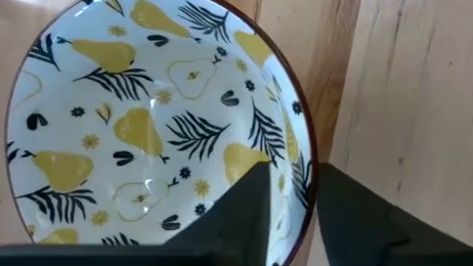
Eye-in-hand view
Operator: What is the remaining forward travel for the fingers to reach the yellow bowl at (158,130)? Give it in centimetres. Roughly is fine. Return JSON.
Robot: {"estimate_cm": 4}
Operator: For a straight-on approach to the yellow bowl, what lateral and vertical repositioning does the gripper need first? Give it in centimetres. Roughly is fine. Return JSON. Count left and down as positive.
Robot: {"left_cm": 6, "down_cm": 0}
